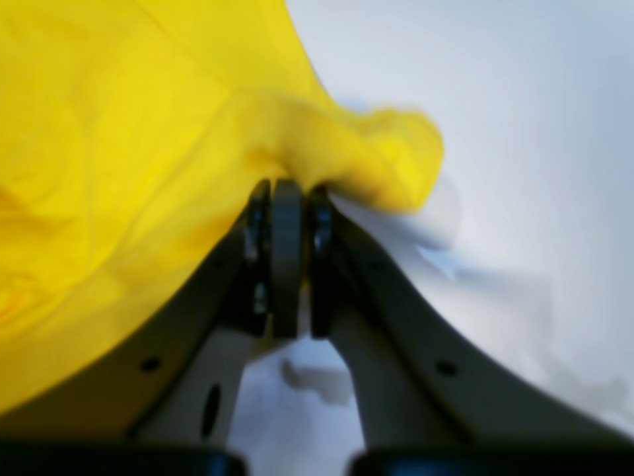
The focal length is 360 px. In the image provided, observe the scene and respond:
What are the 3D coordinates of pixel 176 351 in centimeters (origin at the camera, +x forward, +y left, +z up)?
(6.0, 2.4, -1.9)

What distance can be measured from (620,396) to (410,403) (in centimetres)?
20.0

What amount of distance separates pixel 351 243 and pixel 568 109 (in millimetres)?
168

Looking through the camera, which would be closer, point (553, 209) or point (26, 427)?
point (26, 427)

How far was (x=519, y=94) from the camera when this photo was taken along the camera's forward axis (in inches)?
7.52

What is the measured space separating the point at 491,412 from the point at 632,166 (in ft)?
0.660

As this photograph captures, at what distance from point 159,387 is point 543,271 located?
200mm

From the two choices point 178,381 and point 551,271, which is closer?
point 178,381

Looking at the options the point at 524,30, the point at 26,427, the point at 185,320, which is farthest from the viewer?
the point at 524,30

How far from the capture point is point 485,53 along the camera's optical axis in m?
0.192

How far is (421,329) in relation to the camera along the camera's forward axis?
0.066 meters

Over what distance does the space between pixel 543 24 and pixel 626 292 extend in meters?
0.142

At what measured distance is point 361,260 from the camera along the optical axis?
85 mm

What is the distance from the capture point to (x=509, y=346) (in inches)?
7.77

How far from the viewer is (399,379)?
0.202 ft

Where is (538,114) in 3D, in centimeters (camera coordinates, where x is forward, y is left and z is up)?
(19.1, -11.3, 6.3)

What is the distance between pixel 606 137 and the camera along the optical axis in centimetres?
18.9

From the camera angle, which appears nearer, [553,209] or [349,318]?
[349,318]

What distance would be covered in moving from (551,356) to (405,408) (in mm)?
176

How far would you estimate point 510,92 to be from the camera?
191mm

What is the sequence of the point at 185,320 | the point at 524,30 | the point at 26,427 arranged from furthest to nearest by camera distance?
the point at 524,30
the point at 185,320
the point at 26,427

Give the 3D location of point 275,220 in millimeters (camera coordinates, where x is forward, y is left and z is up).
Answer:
(92, 11, 4)

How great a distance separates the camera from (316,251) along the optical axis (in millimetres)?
93
